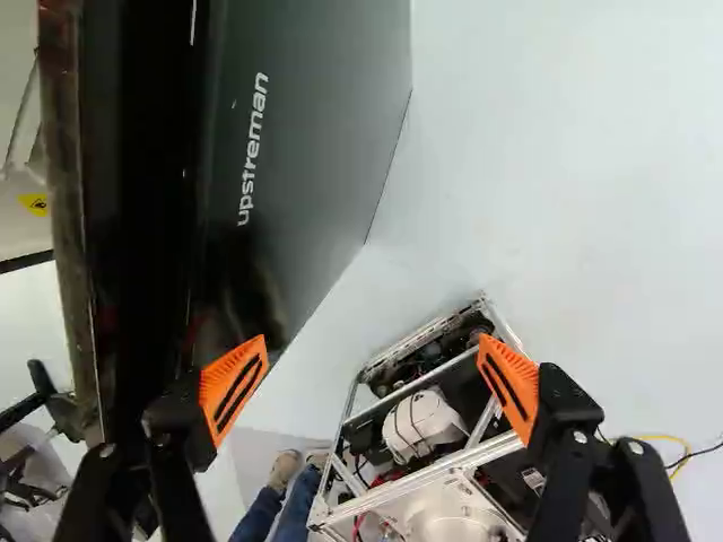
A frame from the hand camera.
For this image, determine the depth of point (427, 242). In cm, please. That's 85.8cm.
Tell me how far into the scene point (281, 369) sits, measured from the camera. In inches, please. Looks like 44.2in.
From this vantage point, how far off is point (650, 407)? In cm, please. 93.4cm, roughly.
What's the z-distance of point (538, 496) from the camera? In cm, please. Roughly 47.1cm from the viewpoint.
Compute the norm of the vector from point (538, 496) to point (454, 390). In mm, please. 236mm or so.
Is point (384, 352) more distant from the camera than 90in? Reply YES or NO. NO
